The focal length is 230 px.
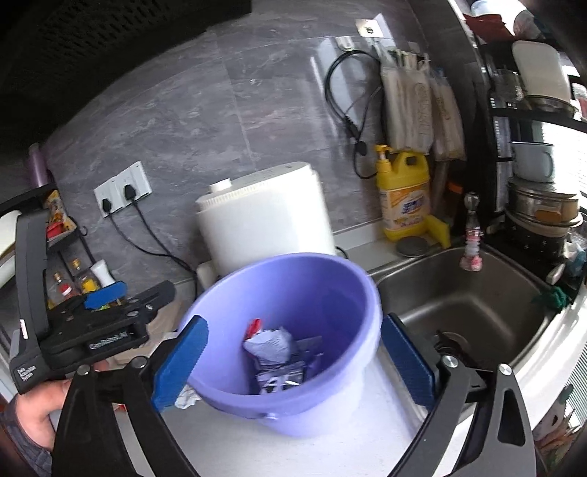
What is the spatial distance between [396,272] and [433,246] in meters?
0.124

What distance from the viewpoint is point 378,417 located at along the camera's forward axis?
0.667 feet

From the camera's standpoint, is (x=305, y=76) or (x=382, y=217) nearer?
(x=305, y=76)

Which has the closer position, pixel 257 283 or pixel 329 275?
pixel 329 275

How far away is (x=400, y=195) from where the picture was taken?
18.44 inches

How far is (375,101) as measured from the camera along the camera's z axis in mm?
435

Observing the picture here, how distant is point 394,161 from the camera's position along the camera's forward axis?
0.454m

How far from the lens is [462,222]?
0.467 meters

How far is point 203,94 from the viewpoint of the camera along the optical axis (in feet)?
1.256

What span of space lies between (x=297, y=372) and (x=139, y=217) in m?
0.512

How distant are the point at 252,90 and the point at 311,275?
0.422 meters

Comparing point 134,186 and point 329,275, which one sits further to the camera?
point 134,186

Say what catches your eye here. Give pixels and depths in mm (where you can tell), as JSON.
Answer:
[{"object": "dish rack", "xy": [538, 116]}, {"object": "purple bucket", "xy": [228, 304], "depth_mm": 264}, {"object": "yellow detergent jug", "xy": [405, 196], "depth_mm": 469}, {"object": "steel sink", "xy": [466, 312], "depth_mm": 429}]

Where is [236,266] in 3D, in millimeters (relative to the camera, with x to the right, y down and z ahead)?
(-83, 22, 318)

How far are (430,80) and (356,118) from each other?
0.234m

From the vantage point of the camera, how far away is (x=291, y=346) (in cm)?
26.1

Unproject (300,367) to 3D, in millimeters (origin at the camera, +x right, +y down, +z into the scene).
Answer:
(8, 141, 247)

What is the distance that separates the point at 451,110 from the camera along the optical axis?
371mm
